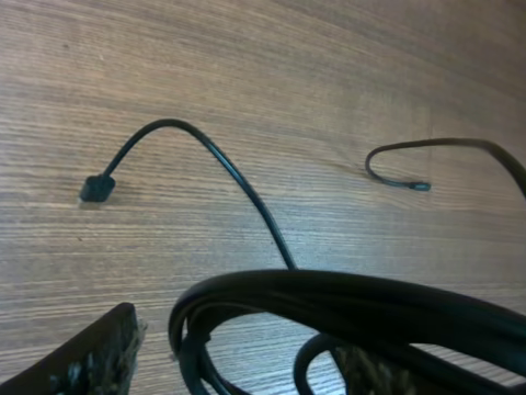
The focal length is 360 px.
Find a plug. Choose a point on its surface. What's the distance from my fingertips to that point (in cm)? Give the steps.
Where the fingertips would meet: at (240, 324), depth ≈ 9.5 cm
Plug: at (98, 187), depth ≈ 20.1 cm
Ahead = object depth − fingertip depth = 20.1 − 9.5 = 10.6 cm
Right of the fingertips ≈ -8.1 cm
Down from the fingertips ≈ -4.0 cm
Straight-line distance = √(ahead² + right² + down²) = √(10.6² + (-8.1)² + (-4.0)²) = 13.9 cm
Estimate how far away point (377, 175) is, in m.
0.305
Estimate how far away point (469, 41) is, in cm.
38.3
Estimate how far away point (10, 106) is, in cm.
18.7
